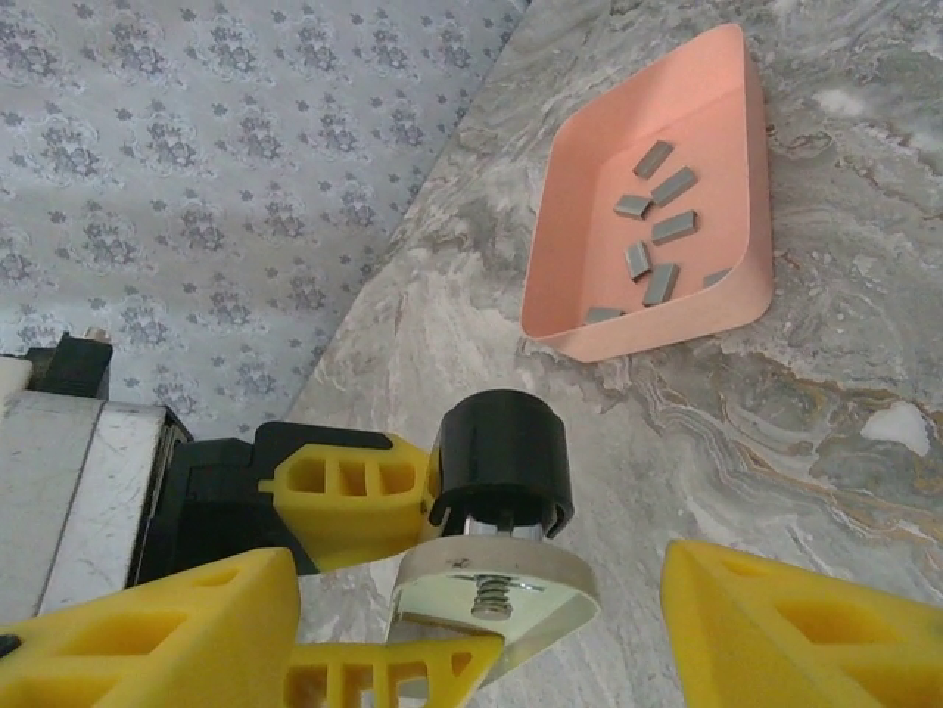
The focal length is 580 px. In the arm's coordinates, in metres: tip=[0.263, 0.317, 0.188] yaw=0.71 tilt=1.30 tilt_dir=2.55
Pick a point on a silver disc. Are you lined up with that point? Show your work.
Silver disc: at (494, 587)
Going straight down, the gripper lands at: (568, 607)
Error right in the picture ≈ -0.013 m
Error up in the picture ≈ 0.006 m
Picture right, in the arm's axes = (cos(yaw), sin(yaw)) = (cos(0.71), sin(0.71)) = (0.758, 0.652)
Picture up, in the arm's axes = (-sin(yaw), cos(yaw)) = (-0.652, 0.758)
Move = error right * picture right + error up * picture up = -0.013 * (0.758, 0.652) + 0.006 * (-0.652, 0.758) = (-0.014, -0.004) m
New position = tip + move = (0.263, 0.317) + (-0.014, -0.004) = (0.249, 0.313) m
Distance to move = sqrt((-0.014)^2 + (-0.004)^2) = 0.015 m
Lined up (within 0.02 m)? 0.015 < 0.02, so yes
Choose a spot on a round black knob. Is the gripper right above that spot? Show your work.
Round black knob: at (501, 460)
Going straight down, the gripper lands at: (568, 607)
Error right in the picture ≈ 0.002 m
Error up in the picture ≈ 0.022 m
Picture right, in the arm's axes = (cos(yaw), sin(yaw)) = (cos(0.71), sin(0.71)) = (0.758, 0.652)
Picture up, in the arm's axes = (-sin(yaw), cos(yaw)) = (-0.652, 0.758)
Move = error right * picture right + error up * picture up = 0.002 * (0.758, 0.652) + 0.022 * (-0.652, 0.758) = (-0.013, 0.018) m
New position = tip + move = (0.263, 0.317) + (-0.013, 0.018) = (0.250, 0.335) m
Distance to move = sqrt((-0.013)^2 + 0.018^2) = 0.022 m
Lined up (within 0.02 m)? 0.022 >= 0.02, so no
